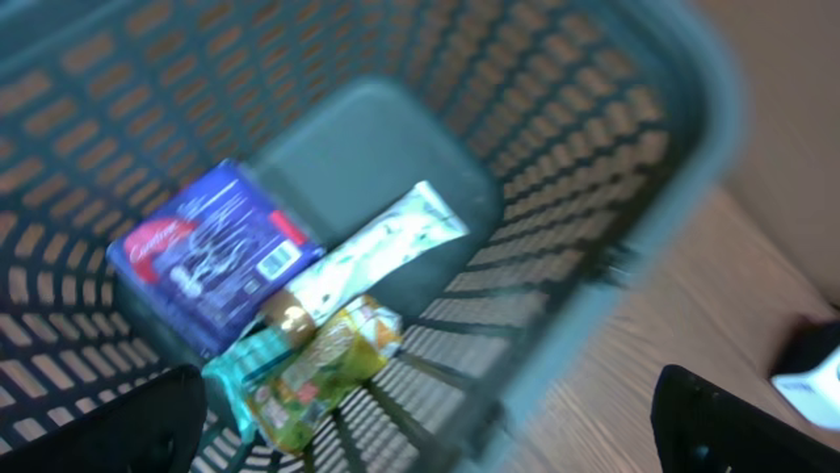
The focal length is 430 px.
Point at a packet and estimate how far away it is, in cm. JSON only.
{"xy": [295, 396], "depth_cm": 33.6}
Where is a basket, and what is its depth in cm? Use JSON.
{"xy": [549, 104], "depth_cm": 36.1}
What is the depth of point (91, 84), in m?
0.237
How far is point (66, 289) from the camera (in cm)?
30.6
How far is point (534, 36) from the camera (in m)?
0.326
